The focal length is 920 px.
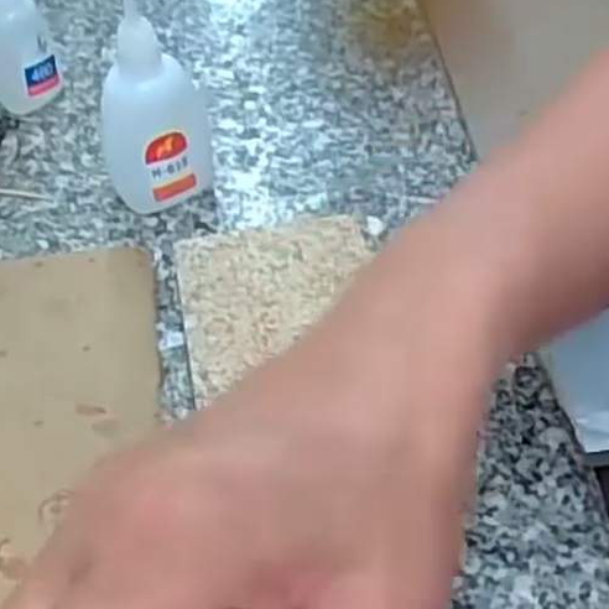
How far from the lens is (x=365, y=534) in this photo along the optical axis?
0.593 ft

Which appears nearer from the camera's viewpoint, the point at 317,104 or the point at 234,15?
the point at 317,104

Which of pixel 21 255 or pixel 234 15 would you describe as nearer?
pixel 21 255

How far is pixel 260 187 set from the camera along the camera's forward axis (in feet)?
1.35

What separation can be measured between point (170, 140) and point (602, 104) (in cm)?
17.6

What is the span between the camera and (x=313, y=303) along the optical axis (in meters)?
0.34

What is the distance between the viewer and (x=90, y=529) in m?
0.17

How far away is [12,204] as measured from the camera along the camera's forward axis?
0.41 m

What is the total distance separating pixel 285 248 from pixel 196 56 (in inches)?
6.47

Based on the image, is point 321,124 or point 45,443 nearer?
point 45,443

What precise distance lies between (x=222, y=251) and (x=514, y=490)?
14.2cm

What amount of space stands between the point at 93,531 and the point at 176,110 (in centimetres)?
23.6

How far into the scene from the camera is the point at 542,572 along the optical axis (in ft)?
0.94

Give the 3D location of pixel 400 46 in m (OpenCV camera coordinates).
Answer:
(0.047, -0.127, 0.478)

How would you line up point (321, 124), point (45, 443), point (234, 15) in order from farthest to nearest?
point (234, 15)
point (321, 124)
point (45, 443)

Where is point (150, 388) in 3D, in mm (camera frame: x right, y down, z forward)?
(-57, 31, 336)

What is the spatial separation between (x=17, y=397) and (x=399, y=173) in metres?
0.19

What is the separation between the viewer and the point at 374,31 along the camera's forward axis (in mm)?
488

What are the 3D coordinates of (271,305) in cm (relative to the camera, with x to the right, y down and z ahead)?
(-1.2, 0.1, 33.9)

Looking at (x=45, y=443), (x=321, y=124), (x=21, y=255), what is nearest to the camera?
(x=45, y=443)

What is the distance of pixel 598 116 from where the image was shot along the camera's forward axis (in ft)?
0.89

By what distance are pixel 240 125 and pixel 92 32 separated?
115 mm

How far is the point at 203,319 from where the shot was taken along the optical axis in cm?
33.6
